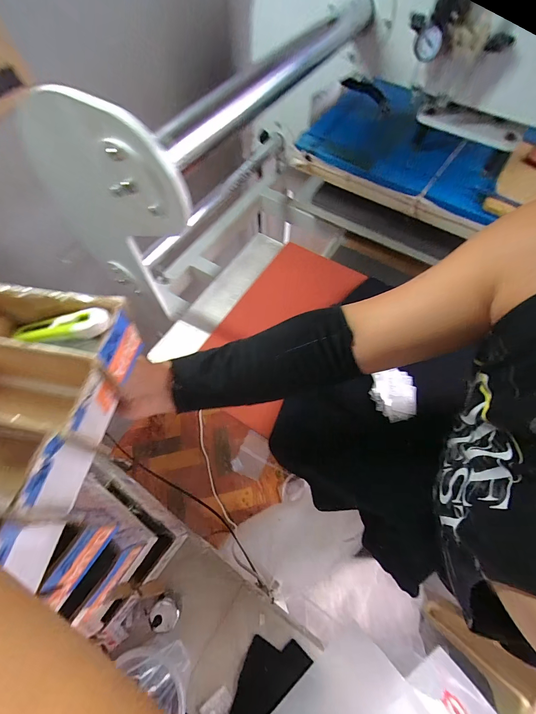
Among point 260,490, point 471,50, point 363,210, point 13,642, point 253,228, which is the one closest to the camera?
point 13,642

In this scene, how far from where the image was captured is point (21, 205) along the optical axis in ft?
1.59

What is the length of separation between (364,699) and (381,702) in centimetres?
2.3

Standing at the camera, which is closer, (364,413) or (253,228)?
(364,413)

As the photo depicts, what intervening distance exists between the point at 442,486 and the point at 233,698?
44.6 centimetres

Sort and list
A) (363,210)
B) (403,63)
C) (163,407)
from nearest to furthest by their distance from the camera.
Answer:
(163,407), (403,63), (363,210)

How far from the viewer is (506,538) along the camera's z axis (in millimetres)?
223

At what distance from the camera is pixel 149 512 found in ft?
1.59

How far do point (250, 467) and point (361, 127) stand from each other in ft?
4.01

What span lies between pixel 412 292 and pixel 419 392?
0.29 metres

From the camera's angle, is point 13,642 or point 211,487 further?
point 211,487

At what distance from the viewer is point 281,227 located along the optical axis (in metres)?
0.99

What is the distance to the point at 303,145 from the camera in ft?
2.04

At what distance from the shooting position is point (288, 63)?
16.03 inches

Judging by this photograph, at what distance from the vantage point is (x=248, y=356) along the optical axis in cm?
33.3

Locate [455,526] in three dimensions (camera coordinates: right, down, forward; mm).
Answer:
(198, 179, 311)

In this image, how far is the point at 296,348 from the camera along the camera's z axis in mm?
332

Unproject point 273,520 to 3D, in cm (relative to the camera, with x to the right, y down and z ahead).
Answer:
(1.5, 47.0, 84.3)

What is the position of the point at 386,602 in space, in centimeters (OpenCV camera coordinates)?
(43.6, 90.5, 108.4)

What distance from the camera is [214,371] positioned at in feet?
1.07

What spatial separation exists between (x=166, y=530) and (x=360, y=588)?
1.01 metres

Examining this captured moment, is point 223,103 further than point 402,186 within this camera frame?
No

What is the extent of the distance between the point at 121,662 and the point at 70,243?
0.69 metres
